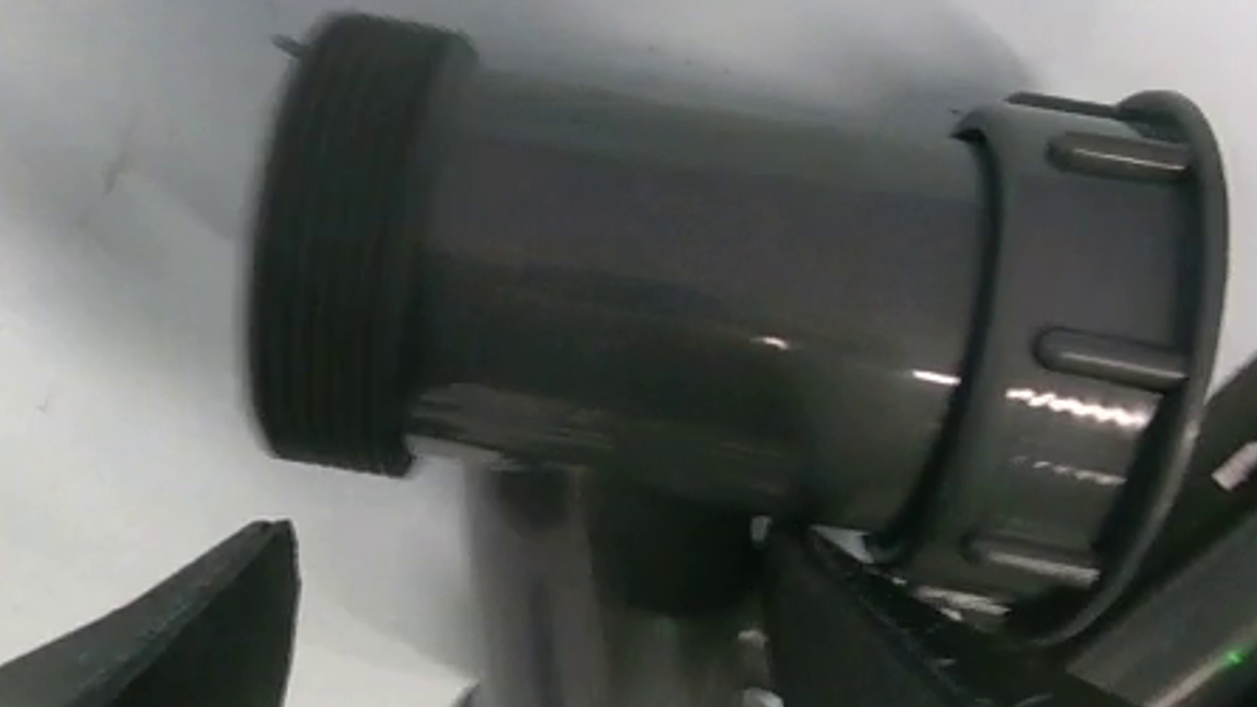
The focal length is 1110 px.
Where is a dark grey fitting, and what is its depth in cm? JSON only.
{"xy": [934, 347], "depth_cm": 11.9}
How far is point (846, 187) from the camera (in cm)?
12.4
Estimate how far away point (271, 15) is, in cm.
15.6
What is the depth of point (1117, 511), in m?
0.117
